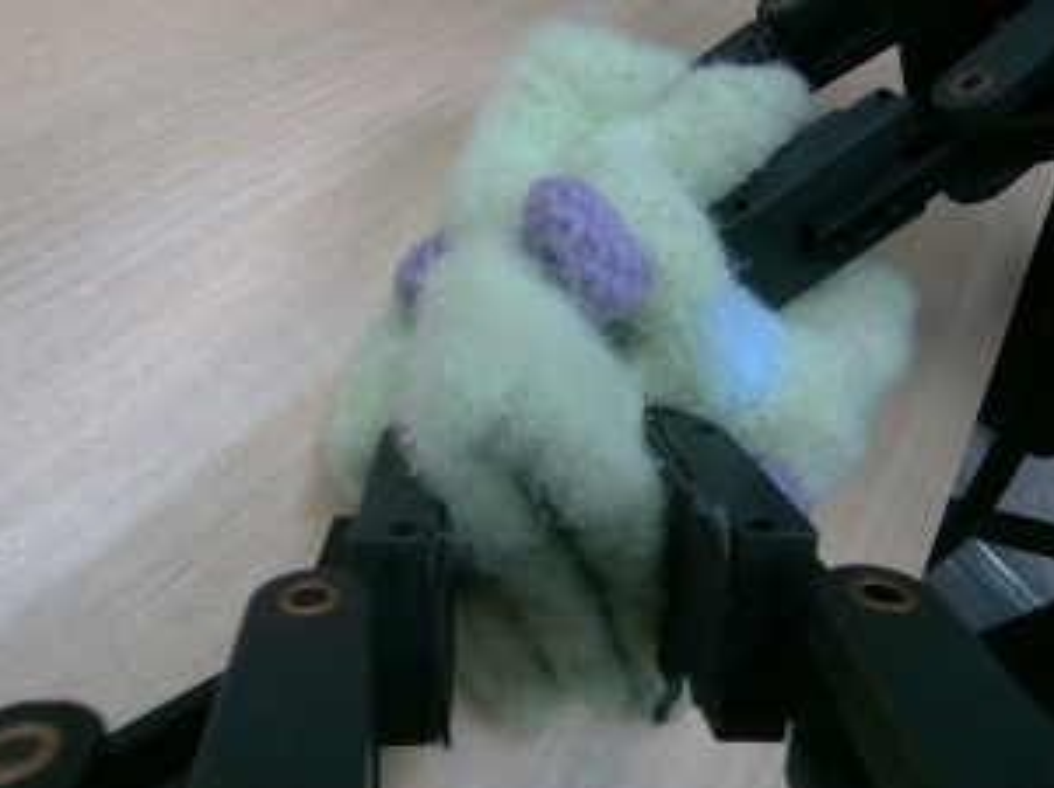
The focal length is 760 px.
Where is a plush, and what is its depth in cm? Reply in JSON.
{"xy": [509, 288], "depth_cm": 8.4}
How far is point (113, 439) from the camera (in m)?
0.099
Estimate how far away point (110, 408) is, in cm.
10.1
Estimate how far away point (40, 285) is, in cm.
10.3
